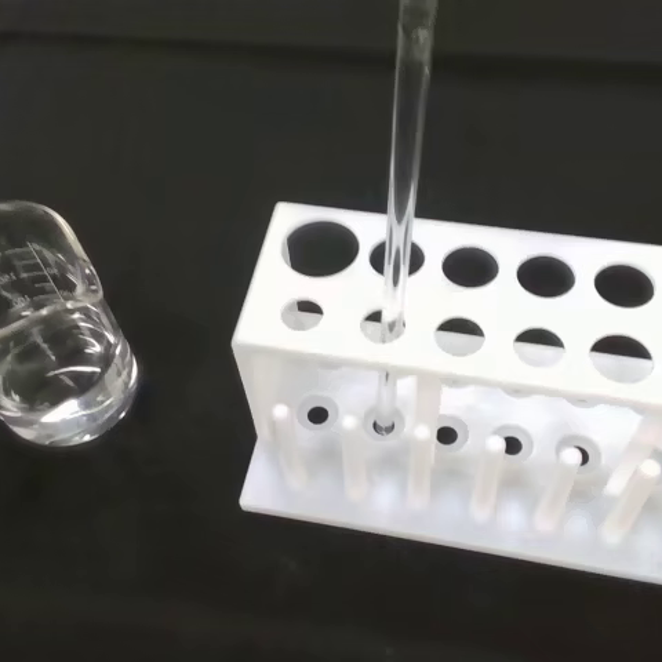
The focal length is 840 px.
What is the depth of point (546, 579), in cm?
34.4
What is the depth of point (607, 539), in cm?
34.5
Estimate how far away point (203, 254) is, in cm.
44.6
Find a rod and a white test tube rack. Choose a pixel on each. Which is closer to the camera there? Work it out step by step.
Rod: at (399, 240), depth: about 27.1 cm
White test tube rack: at (655, 442), depth: about 30.3 cm
Depths: 27.1 < 30.3
Closer to the camera: rod
